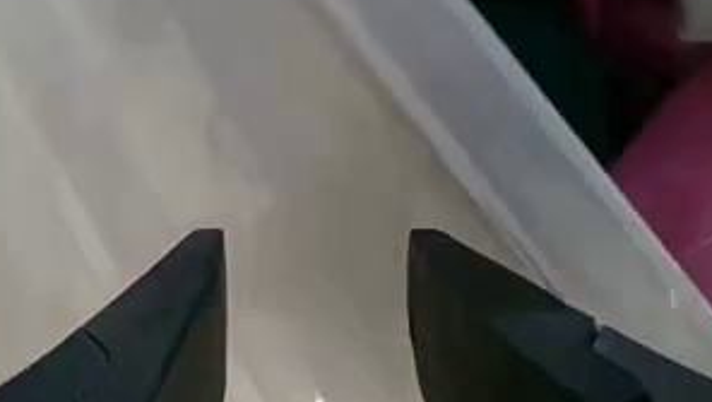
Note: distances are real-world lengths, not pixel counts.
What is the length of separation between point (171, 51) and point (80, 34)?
0.03 meters

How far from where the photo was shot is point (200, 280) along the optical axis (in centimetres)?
8.6

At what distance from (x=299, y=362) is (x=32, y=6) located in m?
0.14

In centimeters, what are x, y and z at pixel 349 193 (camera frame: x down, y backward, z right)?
(-0.2, -23.3, -0.3)

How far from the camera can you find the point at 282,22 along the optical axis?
231 millimetres

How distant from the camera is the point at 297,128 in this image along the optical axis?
232mm

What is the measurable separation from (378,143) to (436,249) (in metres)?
0.14

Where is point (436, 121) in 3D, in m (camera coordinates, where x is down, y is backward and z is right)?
(-0.023, -0.231, 0.023)

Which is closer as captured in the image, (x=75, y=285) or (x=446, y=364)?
(x=446, y=364)

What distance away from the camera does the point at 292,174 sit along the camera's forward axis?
0.762 ft

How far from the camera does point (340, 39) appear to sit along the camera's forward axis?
0.761 ft

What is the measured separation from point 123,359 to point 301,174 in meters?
0.17

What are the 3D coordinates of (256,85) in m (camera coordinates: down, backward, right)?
(-0.035, -0.231, -0.030)

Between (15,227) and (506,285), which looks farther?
(15,227)

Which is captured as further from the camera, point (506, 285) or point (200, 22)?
point (200, 22)

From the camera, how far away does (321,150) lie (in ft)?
0.76

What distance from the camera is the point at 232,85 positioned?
0.758ft

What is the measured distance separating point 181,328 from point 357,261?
0.524ft

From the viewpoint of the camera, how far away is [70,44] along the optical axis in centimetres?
22.9

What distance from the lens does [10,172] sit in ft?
0.75

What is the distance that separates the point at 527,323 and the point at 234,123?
0.539 feet
